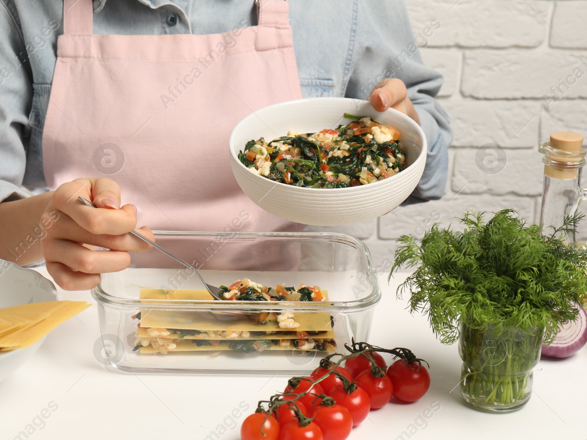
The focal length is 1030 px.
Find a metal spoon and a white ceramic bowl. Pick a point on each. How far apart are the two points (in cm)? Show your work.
Metal spoon: pixel (186, 265), depth ≈ 82.3 cm
White ceramic bowl: pixel (326, 198), depth ≈ 75.0 cm
Offset in the image plane ≈ 11.4 cm
Depth offset = 82.3 - 75.0 = 7.3 cm
Distance = √(offset in the image plane² + depth offset²) = √(11.4² + 7.3²) = 13.5 cm
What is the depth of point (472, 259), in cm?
70.4
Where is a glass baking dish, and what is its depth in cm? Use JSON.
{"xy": [227, 268], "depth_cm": 85.5}
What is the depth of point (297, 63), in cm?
97.1
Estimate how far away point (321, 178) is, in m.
0.813
